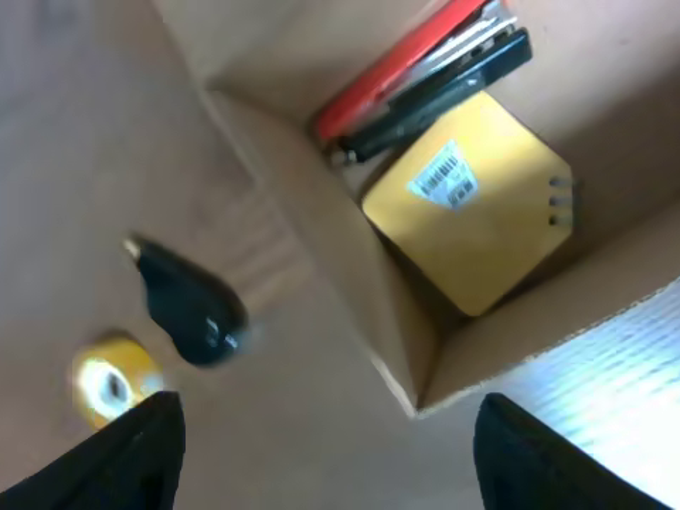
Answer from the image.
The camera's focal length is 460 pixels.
How far forward of the tool tip is the flat yellow square pack near (471, 199), along the tool axis? A rough figure will do. Answer in a sentence. Counting only the direction the gripper points, the flat yellow square pack near (471, 199) is ahead of the jaw tips by 5 inches.
Does the end effector have to travel left to line up with the flat yellow square pack near (471, 199)? Answer yes or no. no
